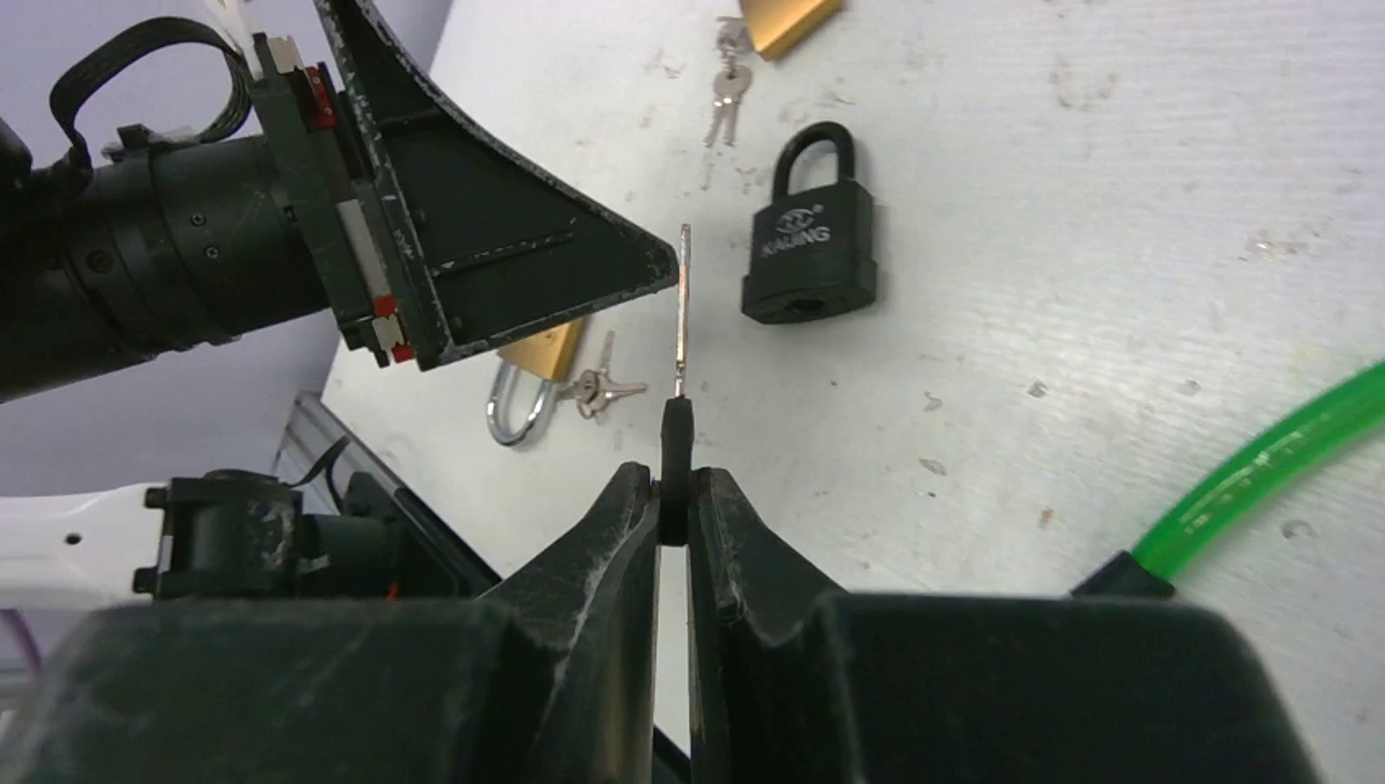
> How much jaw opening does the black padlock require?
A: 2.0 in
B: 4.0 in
A
